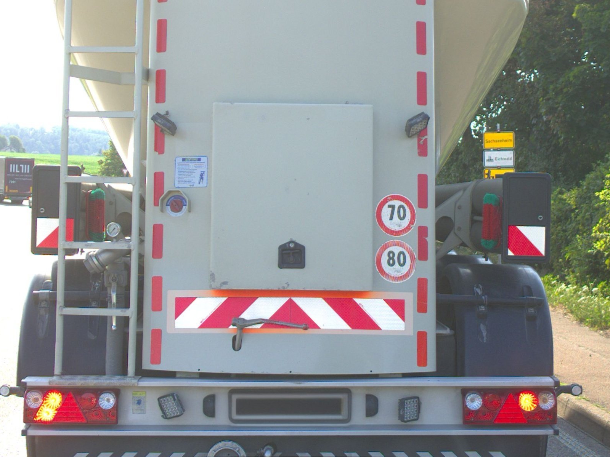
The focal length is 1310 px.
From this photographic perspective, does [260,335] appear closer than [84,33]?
Yes

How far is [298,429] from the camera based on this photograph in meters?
5.87

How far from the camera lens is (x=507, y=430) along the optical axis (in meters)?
5.83

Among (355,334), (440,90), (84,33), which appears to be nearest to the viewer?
(355,334)

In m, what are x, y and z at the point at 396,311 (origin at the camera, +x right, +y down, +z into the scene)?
(0.41, 0.37, 5.91)

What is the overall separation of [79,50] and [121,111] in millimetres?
493

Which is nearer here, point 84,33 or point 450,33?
point 450,33

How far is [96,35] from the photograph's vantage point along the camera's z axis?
6.43 meters

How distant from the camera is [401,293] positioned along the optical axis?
19.5ft

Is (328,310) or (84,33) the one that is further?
(84,33)

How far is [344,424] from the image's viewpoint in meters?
5.87

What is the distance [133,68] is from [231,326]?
150 cm

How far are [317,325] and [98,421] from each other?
1.06 meters

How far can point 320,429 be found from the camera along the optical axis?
19.6 feet

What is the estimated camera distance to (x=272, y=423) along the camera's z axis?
5.99 metres

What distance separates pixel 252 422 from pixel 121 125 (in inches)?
77.4

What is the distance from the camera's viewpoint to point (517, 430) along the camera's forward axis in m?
5.82

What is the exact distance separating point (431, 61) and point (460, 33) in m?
0.26

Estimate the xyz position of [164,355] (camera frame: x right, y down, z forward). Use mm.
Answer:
(-630, 567, 5865)

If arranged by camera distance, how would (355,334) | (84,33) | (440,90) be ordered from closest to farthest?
(355,334), (440,90), (84,33)

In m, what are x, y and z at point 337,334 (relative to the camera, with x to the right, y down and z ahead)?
(0.15, 0.47, 5.85)

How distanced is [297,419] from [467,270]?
7.09 feet

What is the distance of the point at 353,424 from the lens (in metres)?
5.91
